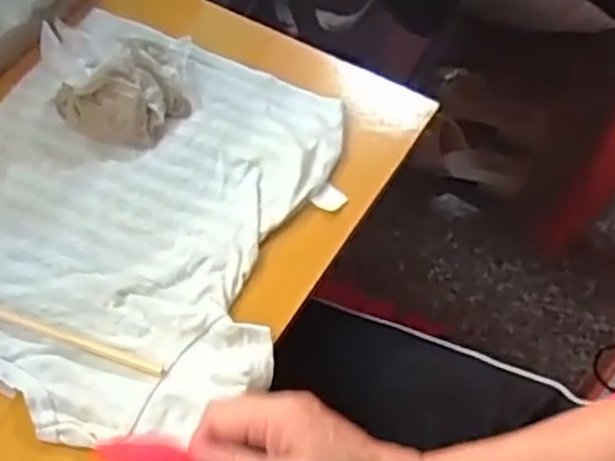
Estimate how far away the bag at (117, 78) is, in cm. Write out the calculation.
Opposite edges: (41, 53), (190, 53)
Real span: about 10.8 cm
Span in pixels = 190 - 41 = 149 px
Focal length: about 740 px
Distance from the camera = focal length * real span / span in pixels = 740 * 10.8 / 149 = 53.6 cm
